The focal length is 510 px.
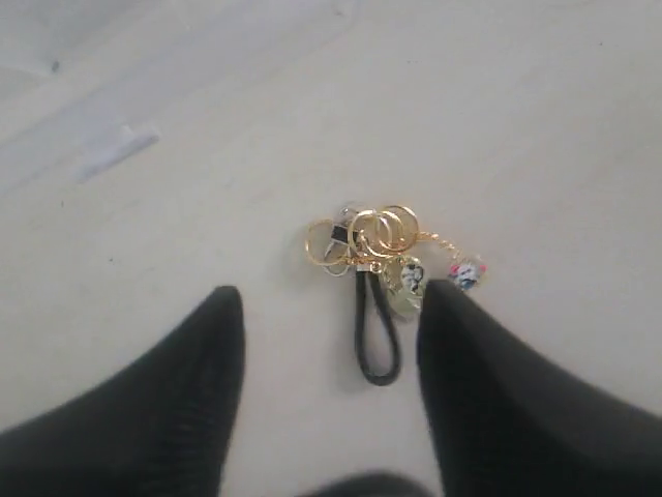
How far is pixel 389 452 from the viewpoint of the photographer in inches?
11.73

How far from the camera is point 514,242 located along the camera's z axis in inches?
11.56

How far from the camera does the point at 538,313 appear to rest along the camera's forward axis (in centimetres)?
29.2

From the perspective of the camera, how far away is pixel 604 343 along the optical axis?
0.291m

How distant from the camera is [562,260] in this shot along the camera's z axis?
292mm

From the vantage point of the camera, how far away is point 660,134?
289 mm

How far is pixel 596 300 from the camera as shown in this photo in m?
0.291
